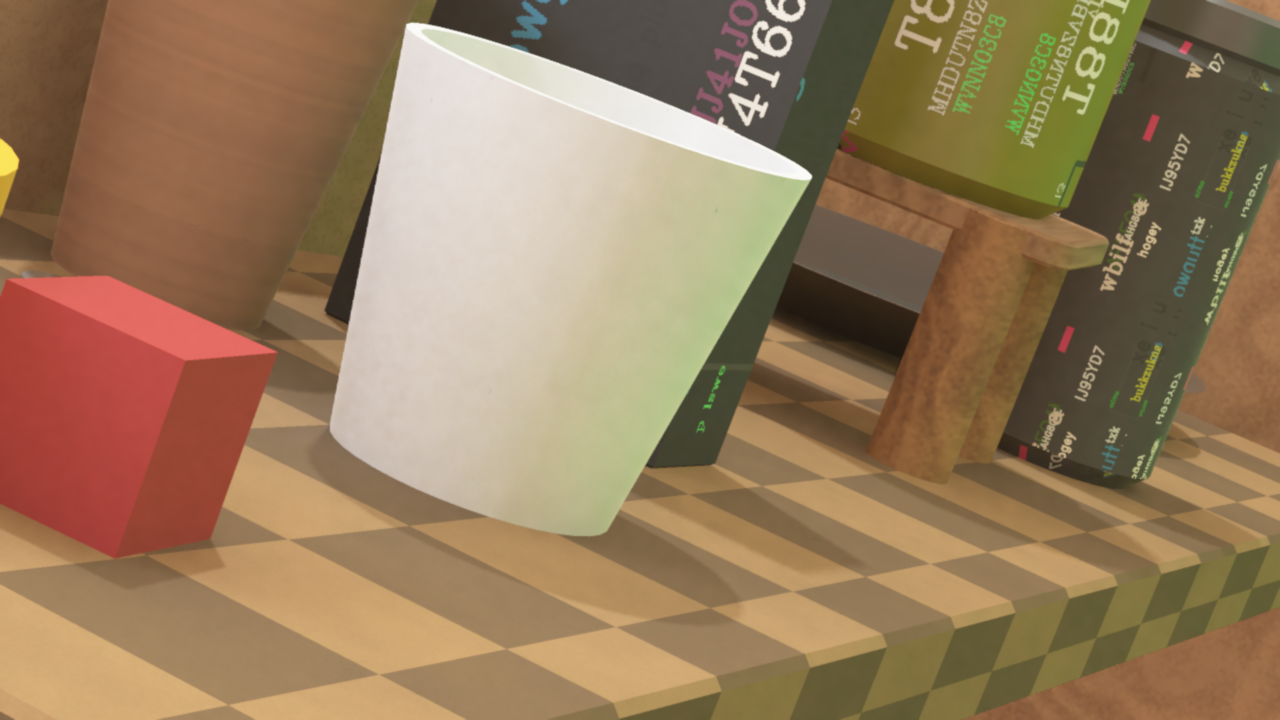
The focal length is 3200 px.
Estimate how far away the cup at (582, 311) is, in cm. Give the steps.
Actual size: about 7.2 cm
Opposite edges: (367, 231), (706, 358)
Apparent size = sqrt((706 - 367)^2 + (358 - 231)^2) = 362 px
Depth = focal length * actual size / apparent size = 3200 * 7.2 / 362 = 63.6 cm
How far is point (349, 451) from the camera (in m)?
0.636
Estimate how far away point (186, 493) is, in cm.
51.8
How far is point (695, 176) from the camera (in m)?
0.606
